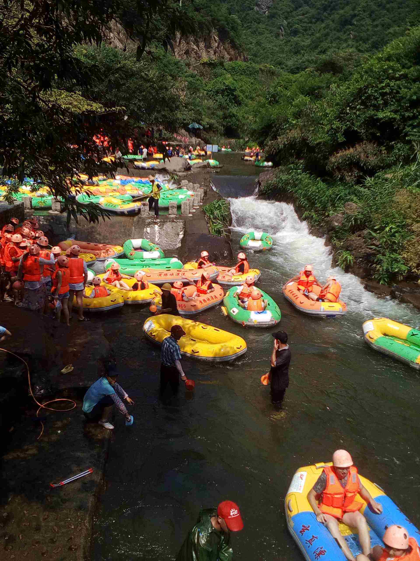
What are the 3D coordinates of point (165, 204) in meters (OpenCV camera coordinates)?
(-1.75, -2.99, 15.54)

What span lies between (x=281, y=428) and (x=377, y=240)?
8052 mm

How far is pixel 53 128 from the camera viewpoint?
379 cm

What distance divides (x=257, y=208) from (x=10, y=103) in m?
15.1

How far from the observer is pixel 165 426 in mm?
5777

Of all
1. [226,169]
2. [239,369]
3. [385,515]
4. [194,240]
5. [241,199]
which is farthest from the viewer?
[226,169]

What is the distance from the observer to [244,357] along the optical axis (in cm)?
779

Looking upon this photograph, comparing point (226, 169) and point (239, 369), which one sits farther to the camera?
point (226, 169)

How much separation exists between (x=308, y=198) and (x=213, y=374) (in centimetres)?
1187

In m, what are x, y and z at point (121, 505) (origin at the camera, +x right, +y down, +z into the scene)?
(-1.00, 2.53, 4.46)

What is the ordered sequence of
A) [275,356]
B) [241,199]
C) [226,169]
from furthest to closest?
[226,169] → [241,199] → [275,356]

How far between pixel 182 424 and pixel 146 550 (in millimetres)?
1957

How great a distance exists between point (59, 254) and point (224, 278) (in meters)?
4.60

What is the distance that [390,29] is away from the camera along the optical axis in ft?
164

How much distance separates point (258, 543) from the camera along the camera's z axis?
4234 mm

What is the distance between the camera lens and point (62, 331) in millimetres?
7266

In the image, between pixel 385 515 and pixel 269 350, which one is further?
pixel 269 350

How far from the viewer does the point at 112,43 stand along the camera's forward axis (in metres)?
40.4

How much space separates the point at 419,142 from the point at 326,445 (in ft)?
41.8

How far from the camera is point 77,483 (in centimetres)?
434

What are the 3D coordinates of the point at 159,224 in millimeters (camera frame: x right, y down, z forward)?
(-1733, -1928, 13539)

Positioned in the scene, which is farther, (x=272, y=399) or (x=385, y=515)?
(x=272, y=399)

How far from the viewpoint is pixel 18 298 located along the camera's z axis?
789 centimetres
